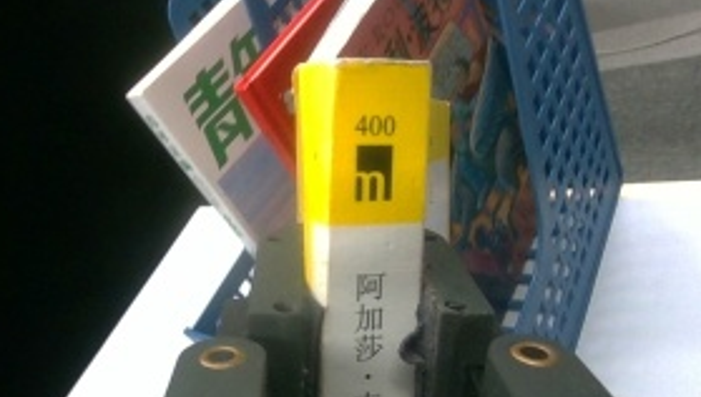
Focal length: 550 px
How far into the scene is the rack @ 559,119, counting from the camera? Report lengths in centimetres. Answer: 33.3 centimetres
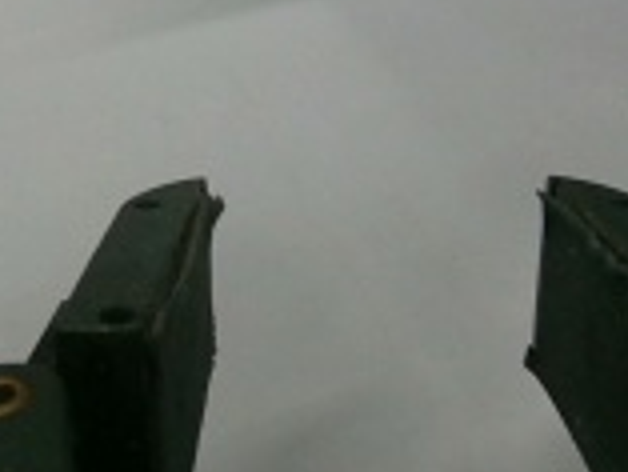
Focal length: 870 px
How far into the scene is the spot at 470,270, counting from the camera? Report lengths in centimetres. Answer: 14.7 centimetres
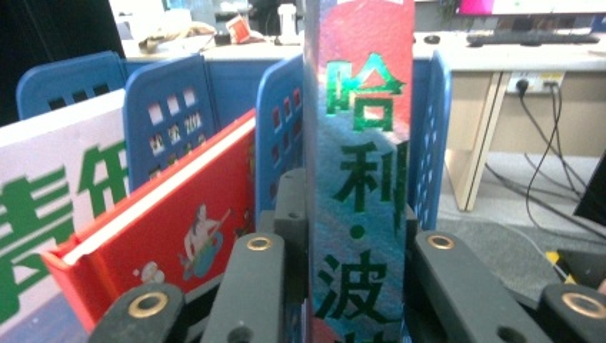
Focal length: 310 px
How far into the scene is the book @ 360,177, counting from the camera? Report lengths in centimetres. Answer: 6.2 centimetres
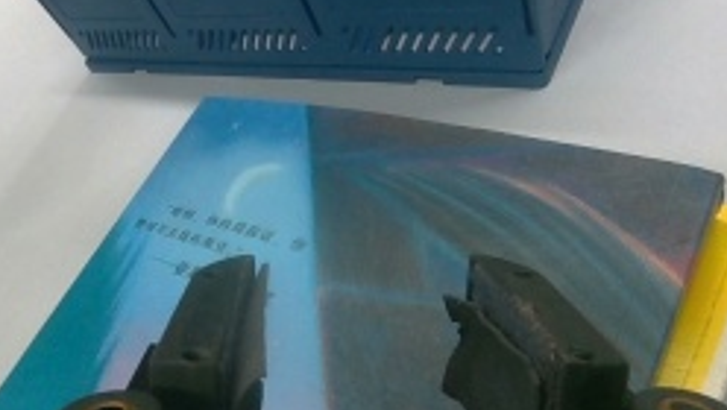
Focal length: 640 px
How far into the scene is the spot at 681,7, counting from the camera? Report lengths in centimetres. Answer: 23.3 centimetres
